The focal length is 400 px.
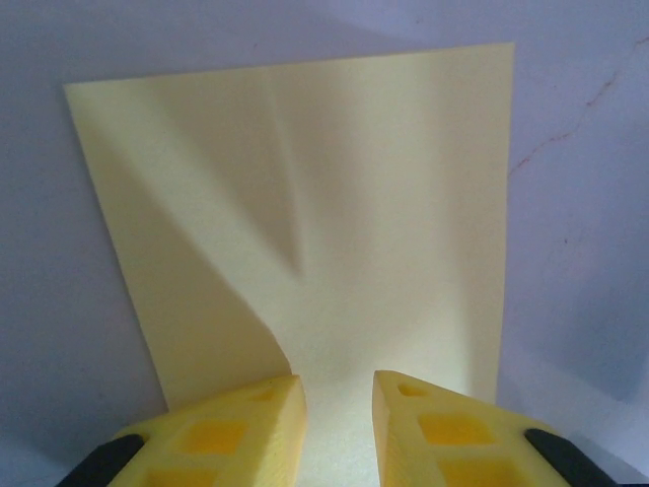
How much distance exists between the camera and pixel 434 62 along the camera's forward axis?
8.8 cm

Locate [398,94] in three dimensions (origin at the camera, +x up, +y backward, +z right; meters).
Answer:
(0.032, -0.085, 0.016)

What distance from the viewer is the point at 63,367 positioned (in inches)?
2.58

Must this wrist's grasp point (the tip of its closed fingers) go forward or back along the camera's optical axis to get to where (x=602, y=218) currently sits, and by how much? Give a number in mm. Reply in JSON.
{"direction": "forward", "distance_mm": 52}

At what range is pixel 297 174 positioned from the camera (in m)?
0.08

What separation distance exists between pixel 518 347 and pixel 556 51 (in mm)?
95

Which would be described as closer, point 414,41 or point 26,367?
point 26,367

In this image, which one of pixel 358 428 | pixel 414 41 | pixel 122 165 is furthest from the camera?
pixel 358 428

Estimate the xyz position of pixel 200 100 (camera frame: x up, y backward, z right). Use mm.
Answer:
(23, -65, -21)

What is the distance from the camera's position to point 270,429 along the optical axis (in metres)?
0.07

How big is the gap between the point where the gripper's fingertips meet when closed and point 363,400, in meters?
0.02

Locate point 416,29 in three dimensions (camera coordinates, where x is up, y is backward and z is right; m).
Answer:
(0.045, -0.083, 0.019)

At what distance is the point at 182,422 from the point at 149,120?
0.167ft

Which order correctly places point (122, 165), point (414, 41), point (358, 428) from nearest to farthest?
point (122, 165) < point (414, 41) < point (358, 428)

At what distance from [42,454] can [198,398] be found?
0.087ft

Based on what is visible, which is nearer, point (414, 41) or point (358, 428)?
point (414, 41)

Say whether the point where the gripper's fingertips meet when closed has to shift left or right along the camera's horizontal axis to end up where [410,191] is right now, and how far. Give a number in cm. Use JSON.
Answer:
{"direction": "right", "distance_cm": 1.8}

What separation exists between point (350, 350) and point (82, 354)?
0.187 feet

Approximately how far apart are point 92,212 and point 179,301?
0.02m

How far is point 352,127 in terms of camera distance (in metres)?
0.08

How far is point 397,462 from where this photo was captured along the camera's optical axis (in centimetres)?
6.5

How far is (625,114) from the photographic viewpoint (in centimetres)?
13.4

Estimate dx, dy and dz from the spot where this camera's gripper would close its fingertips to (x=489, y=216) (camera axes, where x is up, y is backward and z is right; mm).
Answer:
(42, -18, 45)

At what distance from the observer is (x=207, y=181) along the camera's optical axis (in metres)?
0.07

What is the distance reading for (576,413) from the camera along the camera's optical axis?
0.18 meters

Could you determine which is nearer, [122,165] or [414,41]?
[122,165]

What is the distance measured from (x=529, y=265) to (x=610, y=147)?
0.168 ft
